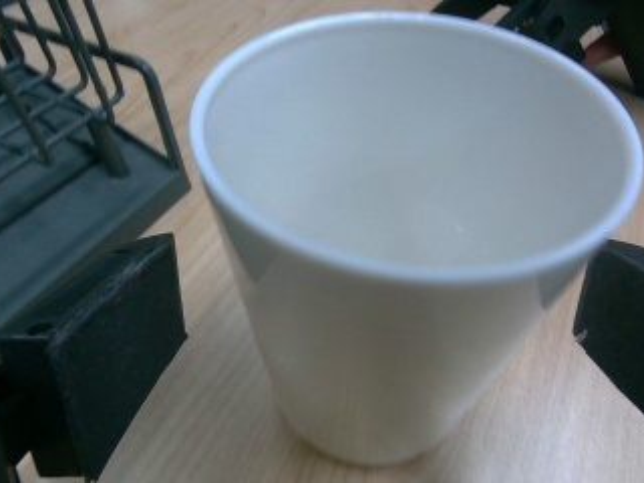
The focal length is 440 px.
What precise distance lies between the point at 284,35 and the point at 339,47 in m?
0.014

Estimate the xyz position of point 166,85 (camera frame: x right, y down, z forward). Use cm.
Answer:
(-9.4, -9.5, 26.8)

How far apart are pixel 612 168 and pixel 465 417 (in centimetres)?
9.6

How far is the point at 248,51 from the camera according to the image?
0.088m

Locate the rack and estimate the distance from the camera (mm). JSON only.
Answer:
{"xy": [3, 172], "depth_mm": 146}

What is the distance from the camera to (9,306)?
15.0 cm

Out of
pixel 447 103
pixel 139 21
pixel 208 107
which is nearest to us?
pixel 208 107

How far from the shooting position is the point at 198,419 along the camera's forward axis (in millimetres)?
141

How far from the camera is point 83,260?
6.55 inches

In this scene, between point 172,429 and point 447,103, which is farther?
point 172,429

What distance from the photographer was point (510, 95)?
94 mm

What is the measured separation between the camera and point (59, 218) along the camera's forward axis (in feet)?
0.562

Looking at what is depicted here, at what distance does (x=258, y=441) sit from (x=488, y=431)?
7.2cm

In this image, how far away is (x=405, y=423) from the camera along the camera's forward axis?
95mm

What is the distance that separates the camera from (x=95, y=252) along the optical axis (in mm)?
170

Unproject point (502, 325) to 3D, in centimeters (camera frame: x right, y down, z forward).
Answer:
(2.7, 1.2, 6.4)

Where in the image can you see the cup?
(405,250)

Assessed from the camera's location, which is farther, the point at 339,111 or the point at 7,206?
the point at 7,206

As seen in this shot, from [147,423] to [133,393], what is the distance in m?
0.075
